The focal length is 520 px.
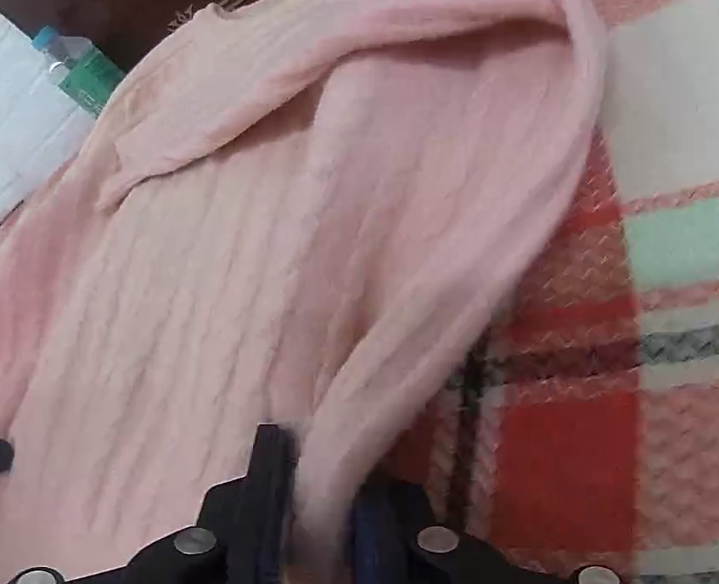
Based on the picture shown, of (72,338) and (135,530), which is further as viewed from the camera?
(72,338)

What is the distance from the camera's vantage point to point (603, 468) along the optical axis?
94mm

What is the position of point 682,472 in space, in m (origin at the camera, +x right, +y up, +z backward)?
(0.063, -0.034, -0.083)

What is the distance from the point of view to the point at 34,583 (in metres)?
0.061

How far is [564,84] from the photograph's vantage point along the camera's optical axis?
138 mm

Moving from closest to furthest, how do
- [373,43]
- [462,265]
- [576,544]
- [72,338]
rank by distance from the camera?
[576,544] < [462,265] < [373,43] < [72,338]

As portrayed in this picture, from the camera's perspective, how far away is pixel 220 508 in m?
0.091

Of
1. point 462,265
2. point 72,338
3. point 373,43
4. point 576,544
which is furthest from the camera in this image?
point 72,338

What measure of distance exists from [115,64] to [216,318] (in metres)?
0.498

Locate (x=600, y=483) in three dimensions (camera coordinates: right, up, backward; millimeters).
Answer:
(49, -38, -93)

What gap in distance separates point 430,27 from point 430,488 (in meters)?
0.142

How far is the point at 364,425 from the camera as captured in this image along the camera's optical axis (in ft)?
0.354

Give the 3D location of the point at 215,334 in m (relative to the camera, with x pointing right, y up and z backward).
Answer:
(-0.051, -0.015, -0.180)

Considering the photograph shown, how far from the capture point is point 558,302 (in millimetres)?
123

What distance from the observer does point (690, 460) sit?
83 mm

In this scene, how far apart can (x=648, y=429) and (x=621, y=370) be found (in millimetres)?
15

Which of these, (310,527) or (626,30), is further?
(626,30)

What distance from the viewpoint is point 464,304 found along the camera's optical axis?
0.120 metres

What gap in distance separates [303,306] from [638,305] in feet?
0.298

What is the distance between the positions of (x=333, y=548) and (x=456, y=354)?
1.99 inches

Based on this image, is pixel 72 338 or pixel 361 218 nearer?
pixel 361 218

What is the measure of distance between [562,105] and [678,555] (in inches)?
4.62

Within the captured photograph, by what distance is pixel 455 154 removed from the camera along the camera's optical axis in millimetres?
151
